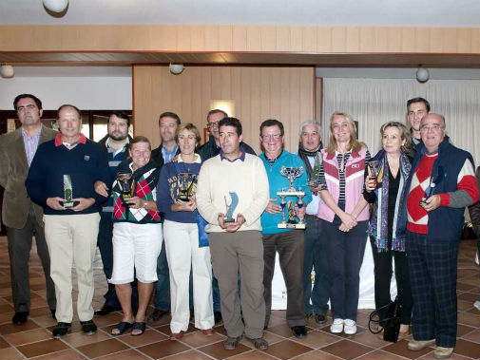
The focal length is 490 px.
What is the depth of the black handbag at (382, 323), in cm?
373.2
